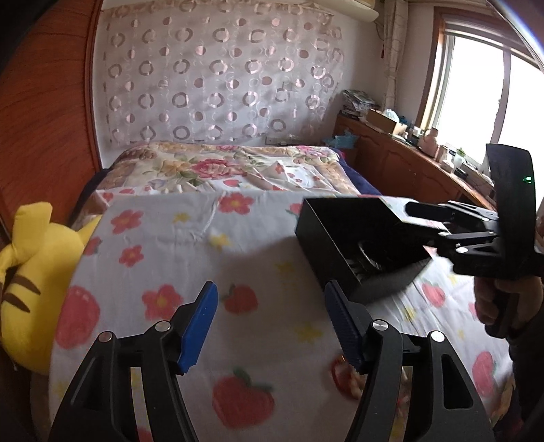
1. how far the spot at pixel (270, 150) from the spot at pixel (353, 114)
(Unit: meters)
1.21 meters
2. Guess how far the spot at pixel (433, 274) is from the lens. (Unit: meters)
0.25 meters
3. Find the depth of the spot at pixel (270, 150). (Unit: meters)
1.27 meters
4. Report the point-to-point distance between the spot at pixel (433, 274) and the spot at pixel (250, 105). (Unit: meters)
1.95 meters
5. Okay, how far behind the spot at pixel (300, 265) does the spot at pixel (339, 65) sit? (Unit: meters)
1.38 meters
